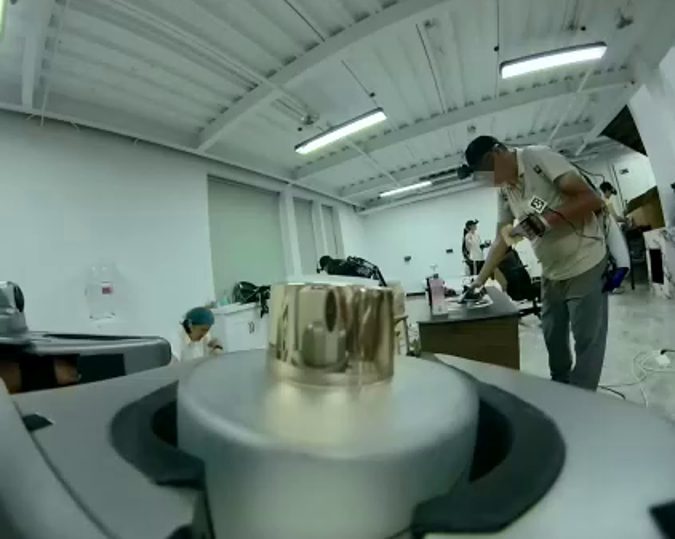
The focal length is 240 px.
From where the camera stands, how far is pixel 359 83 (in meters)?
2.015

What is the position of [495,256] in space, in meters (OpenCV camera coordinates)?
(0.917, -0.055, 1.274)

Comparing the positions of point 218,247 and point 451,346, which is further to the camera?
point 218,247

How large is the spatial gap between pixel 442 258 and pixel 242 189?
13.471 ft

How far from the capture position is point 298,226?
443.9 cm

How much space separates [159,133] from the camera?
197.1 cm

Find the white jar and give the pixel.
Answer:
(328, 448)

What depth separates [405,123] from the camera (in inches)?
113.75

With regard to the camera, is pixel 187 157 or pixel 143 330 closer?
pixel 143 330

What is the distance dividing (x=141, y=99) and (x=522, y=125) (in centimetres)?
520.1

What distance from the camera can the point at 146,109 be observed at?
1.696 metres

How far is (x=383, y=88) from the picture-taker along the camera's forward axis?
2.131 m

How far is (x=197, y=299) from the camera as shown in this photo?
2.484 meters

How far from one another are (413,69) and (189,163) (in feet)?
9.068

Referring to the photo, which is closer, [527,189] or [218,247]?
[527,189]

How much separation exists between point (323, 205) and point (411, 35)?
372.3cm

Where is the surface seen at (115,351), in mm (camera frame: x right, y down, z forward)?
(-131, 53, 112)

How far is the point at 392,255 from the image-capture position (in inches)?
212.76
